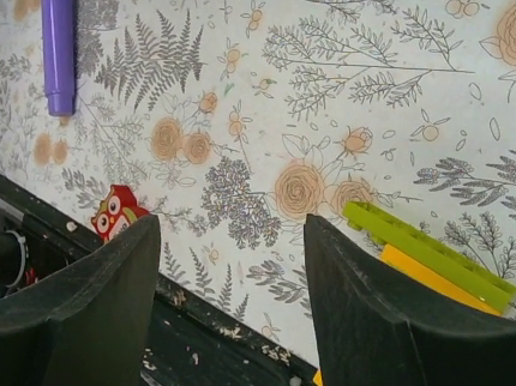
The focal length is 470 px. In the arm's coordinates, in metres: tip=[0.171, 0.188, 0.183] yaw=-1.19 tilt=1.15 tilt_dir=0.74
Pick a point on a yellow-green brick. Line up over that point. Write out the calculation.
Yellow-green brick: pixel (439, 254)
Where the gripper would land: (396, 231)
Error right in the picture ≈ 0.021 m
Error up in the picture ≈ -0.013 m
Picture right, in the arm's axes = (cos(yaw), sin(yaw)) = (cos(-1.19), sin(-1.19)) = (0.372, -0.928)
Picture up, in the arm's axes = (-sin(yaw), cos(yaw)) = (0.928, 0.372)
Move = error right * picture right + error up * picture up = 0.021 * (0.372, -0.928) + (-0.013) * (0.928, 0.372) = (-0.004, -0.024) m
New position = tip + move = (0.171, 0.188) + (-0.004, -0.024) = (0.167, 0.164) m
Distance to move = sqrt((-0.004)^2 + (-0.024)^2) = 0.024 m
Already lined up (within 0.02 m)? 0.024 >= 0.02, so no
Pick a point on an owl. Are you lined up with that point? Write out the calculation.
Owl: pixel (117, 212)
Where the gripper would land: (396, 231)
Error right in the picture ≈ -0.261 m
Error up in the picture ≈ 0.020 m
Picture right, in the arm's axes = (cos(yaw), sin(yaw)) = (cos(-1.19), sin(-1.19)) = (0.372, -0.928)
Picture up, in the arm's axes = (-sin(yaw), cos(yaw)) = (0.928, 0.372)
Move = error right * picture right + error up * picture up = -0.261 * (0.372, -0.928) + 0.020 * (0.928, 0.372) = (-0.079, 0.250) m
New position = tip + move = (0.171, 0.188) + (-0.079, 0.250) = (0.092, 0.438) m
Distance to move = sqrt((-0.079)^2 + 0.250^2) = 0.262 m
Lined up (within 0.02 m)? 0.262 >= 0.02, so no
